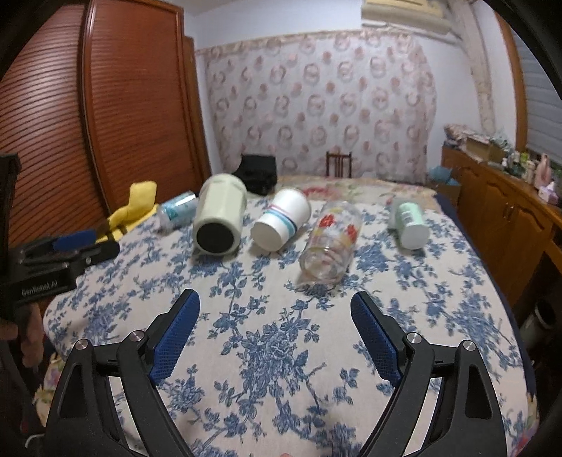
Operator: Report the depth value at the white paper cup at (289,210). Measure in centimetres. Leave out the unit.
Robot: 30.0
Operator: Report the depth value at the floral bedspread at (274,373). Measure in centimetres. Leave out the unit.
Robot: 15.4
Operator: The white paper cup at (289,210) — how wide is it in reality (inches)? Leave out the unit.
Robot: 2.0
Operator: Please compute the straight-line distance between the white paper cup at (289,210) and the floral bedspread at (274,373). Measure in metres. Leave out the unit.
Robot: 0.210
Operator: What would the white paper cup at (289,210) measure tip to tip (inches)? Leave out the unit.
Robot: 4.0
